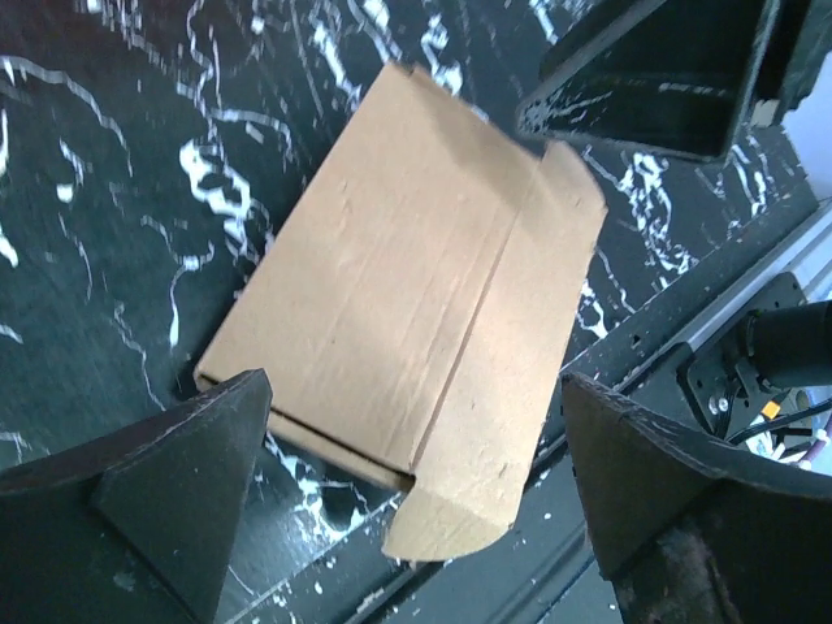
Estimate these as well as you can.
Along the tool axis, the cardboard @ 406,311 sits beyond the tool tip by 2 inches.
